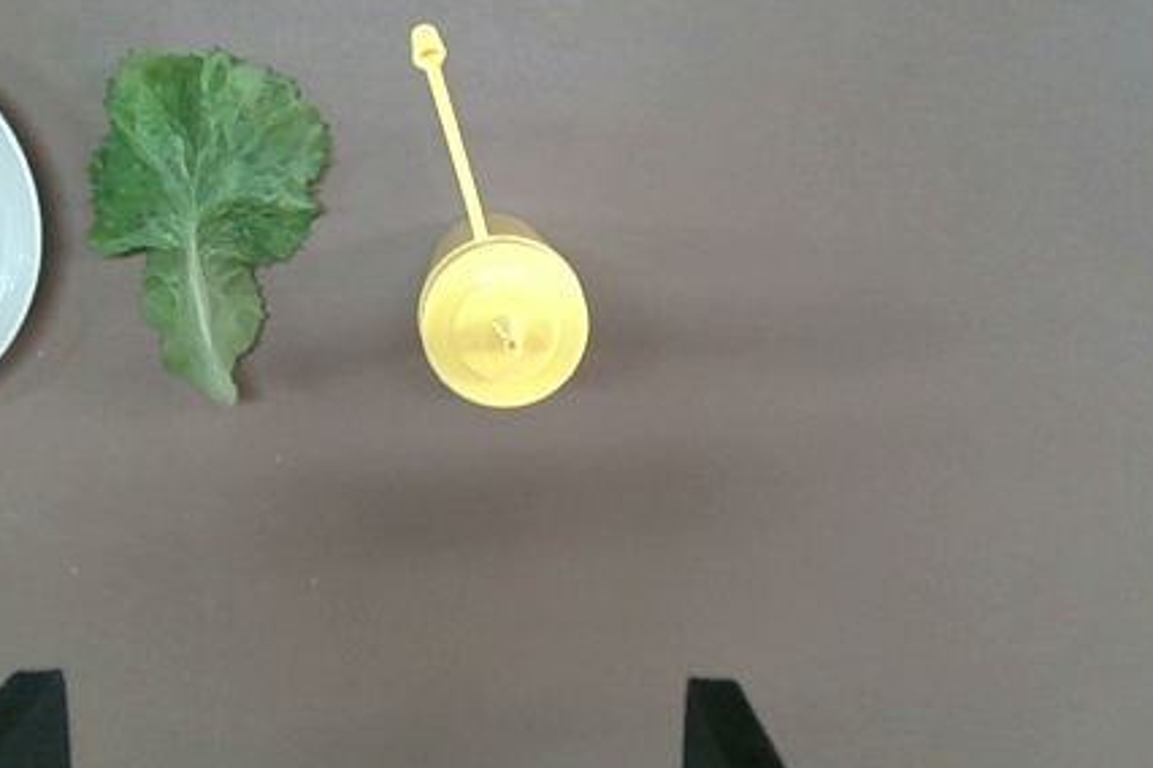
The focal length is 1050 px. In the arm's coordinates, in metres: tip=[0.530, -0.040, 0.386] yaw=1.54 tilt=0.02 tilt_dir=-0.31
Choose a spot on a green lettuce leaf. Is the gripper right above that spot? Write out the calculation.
Green lettuce leaf: at (207, 201)
Where the gripper would land: (432, 335)
Offset right in the image: about -0.110 m
Offset up in the image: about 0.072 m
Image right, in the arm's axes = (cos(yaw), sin(yaw)) = (cos(1.54), sin(1.54)) = (0.031, 1.000)
Image up, in the arm's axes = (-sin(yaw), cos(yaw)) = (-1.000, 0.031)
Move = offset right * image right + offset up * image up = -0.110 * (0.031, 1.000) + 0.072 * (-1.000, 0.031) = (-0.075, -0.108) m
Target = tip + move = (0.530, -0.040) + (-0.075, -0.108) = (0.455, -0.148) m
Distance to move = sqrt((-0.075)^2 + (-0.108)^2) = 0.131 m
Lined up (within 0.02 m)? 0.131 >= 0.02, so no
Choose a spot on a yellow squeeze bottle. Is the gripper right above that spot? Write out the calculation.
Yellow squeeze bottle: at (504, 315)
Where the gripper would land: (432, 335)
Offset right in the image: about 0.029 m
Offset up in the image: about 0.034 m
Image right, in the arm's axes = (cos(yaw), sin(yaw)) = (cos(1.54), sin(1.54)) = (0.031, 1.000)
Image up, in the arm's axes = (-sin(yaw), cos(yaw)) = (-1.000, 0.031)
Move = offset right * image right + offset up * image up = 0.029 * (0.031, 1.000) + 0.034 * (-1.000, 0.031) = (-0.033, 0.030) m
Target = tip + move = (0.530, -0.040) + (-0.033, 0.030) = (0.497, -0.010) m
Distance to move = sqrt((-0.033)^2 + 0.030^2) = 0.045 m
Lined up (within 0.02 m)? 0.045 >= 0.02, so no
